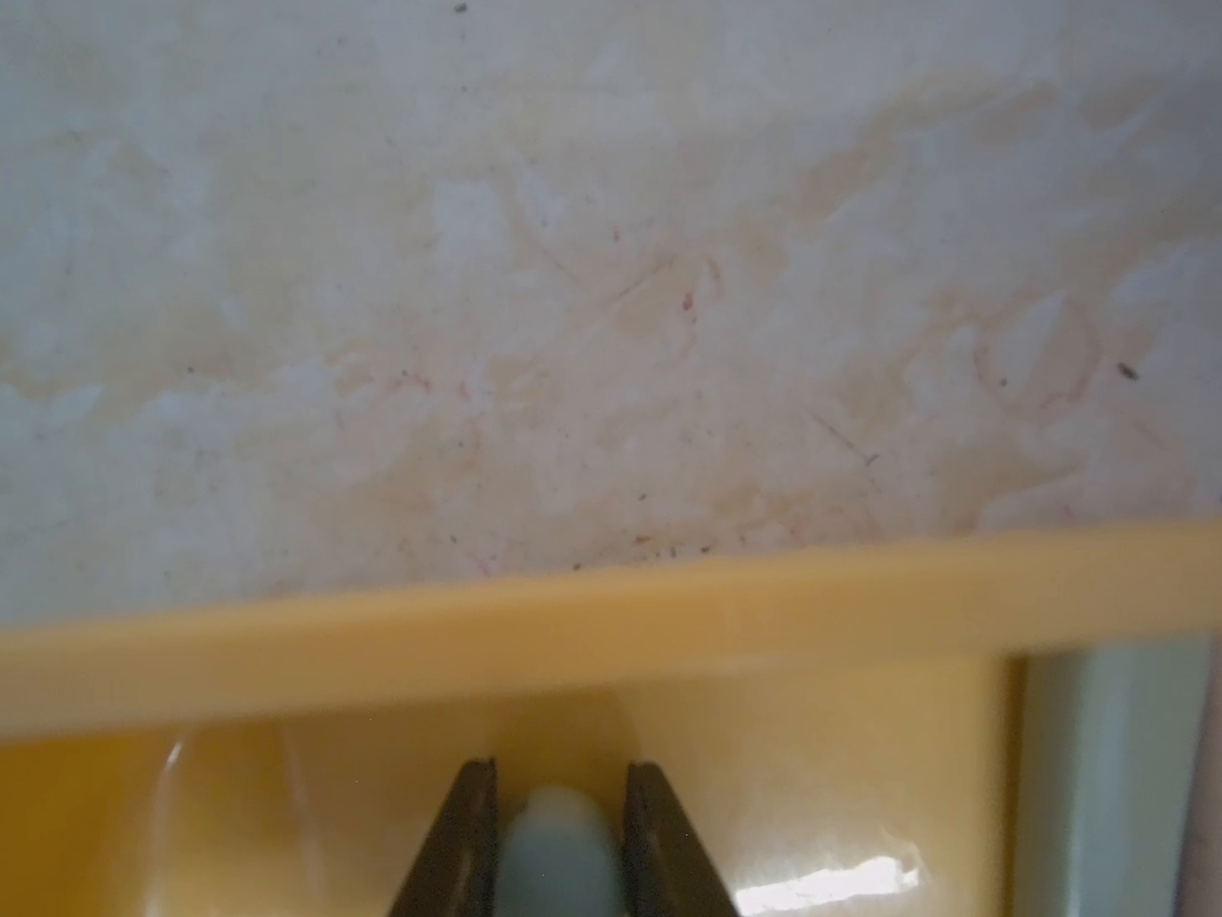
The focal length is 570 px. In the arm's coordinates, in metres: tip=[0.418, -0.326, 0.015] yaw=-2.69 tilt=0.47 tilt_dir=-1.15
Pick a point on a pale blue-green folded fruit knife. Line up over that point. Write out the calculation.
Pale blue-green folded fruit knife: pixel (560, 869)
Spot straight below the gripper: (535, 763)
Error right in the image ≈ 0.003 m
Error up in the image ≈ -0.006 m
Image right, in the arm's axes = (cos(yaw), sin(yaw)) = (cos(-2.69), sin(-2.69)) = (-0.900, -0.436)
Image up, in the arm's axes = (-sin(yaw), cos(yaw)) = (0.436, -0.900)
Move = error right × image right + error up × image up = 0.003 × (-0.900, -0.436) + (-0.006) × (0.436, -0.900) = (-0.005, 0.004) m
Target = tip + move = (0.418, -0.326) + (-0.005, 0.004) = (0.413, -0.322) m
Distance to move = √((-0.005)² + 0.004²) = 0.006 m
Already lined up (within 0.02 m)? 0.006 < 0.02, so yes
